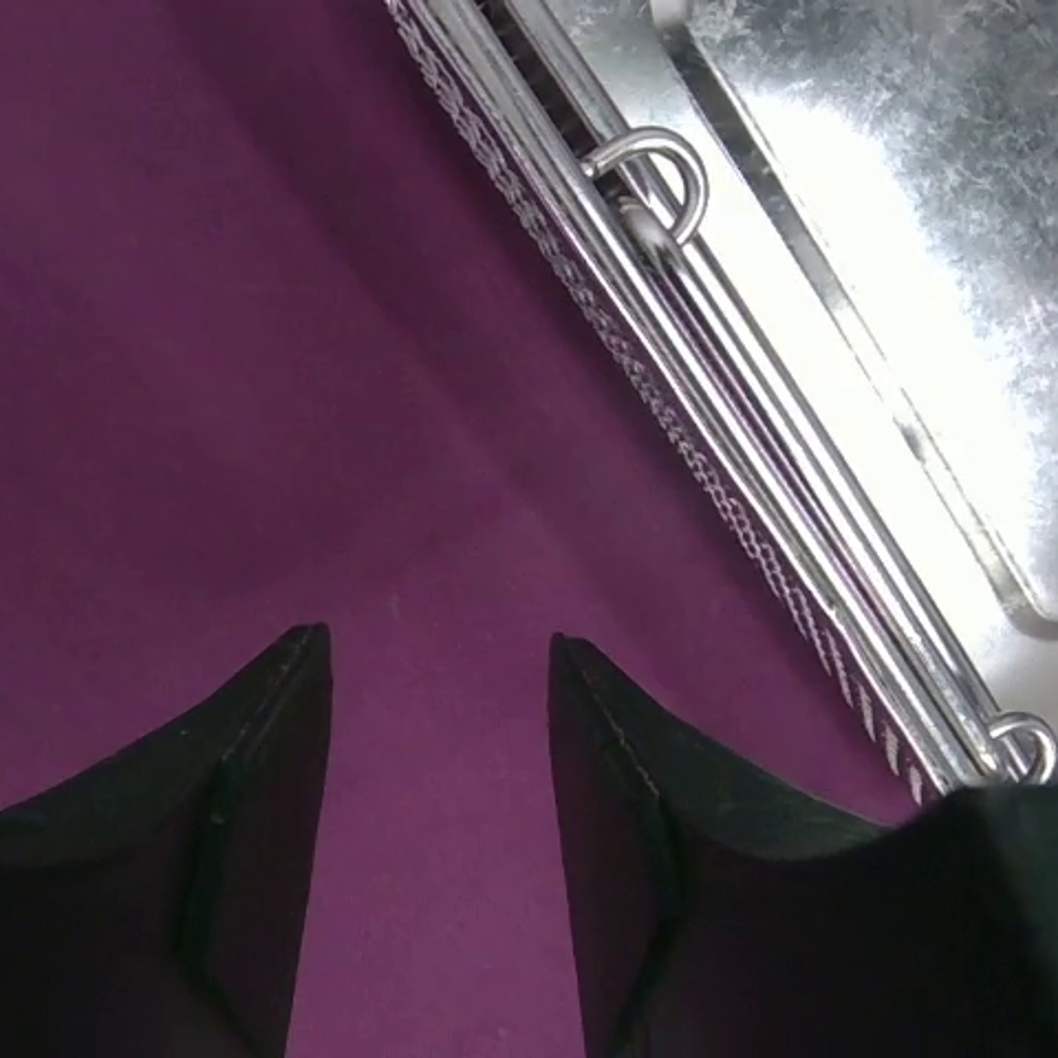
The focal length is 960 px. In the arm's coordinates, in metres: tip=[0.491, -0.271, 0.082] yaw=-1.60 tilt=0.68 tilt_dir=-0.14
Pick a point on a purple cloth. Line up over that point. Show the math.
Purple cloth: at (65, 369)
Going straight down, the gripper lands at: (415, 569)
Gap right in the picture: about -0.068 m
Gap up in the picture: about 0.043 m
Picture right, in the arm's axes = (cos(yaw), sin(yaw)) = (cos(-1.60), sin(-1.60)) = (-0.029, -1.000)
Picture up, in the arm's axes = (-sin(yaw), cos(yaw)) = (1.000, -0.029)
Move = gap right * picture right + gap up * picture up = -0.068 * (-0.029, -1.000) + 0.043 * (1.000, -0.029) = (0.045, 0.067) m
Target = tip + move = (0.491, -0.271) + (0.045, 0.067) = (0.536, -0.204) m
Distance to move = sqrt(0.045^2 + 0.067^2) = 0.081 m
Already lined up (within 0.02 m)? 0.081 >= 0.02, so no
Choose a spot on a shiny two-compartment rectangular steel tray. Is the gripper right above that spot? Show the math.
Shiny two-compartment rectangular steel tray: at (962, 241)
Going straight down, the gripper lands at: (415, 569)
Gap right in the picture: about 0.110 m
Gap up in the picture: about 0.068 m
Picture right, in the arm's axes = (cos(yaw), sin(yaw)) = (cos(-1.60), sin(-1.60)) = (-0.029, -1.000)
Picture up, in the arm's axes = (-sin(yaw), cos(yaw)) = (1.000, -0.029)
Move = gap right * picture right + gap up * picture up = 0.110 * (-0.029, -1.000) + 0.068 * (1.000, -0.029) = (0.065, -0.112) m
Target = tip + move = (0.491, -0.271) + (0.065, -0.112) = (0.556, -0.383) m
Distance to move = sqrt(0.065^2 + (-0.112)^2) = 0.129 m
Lined up (within 0.02 m)? 0.129 >= 0.02, so no
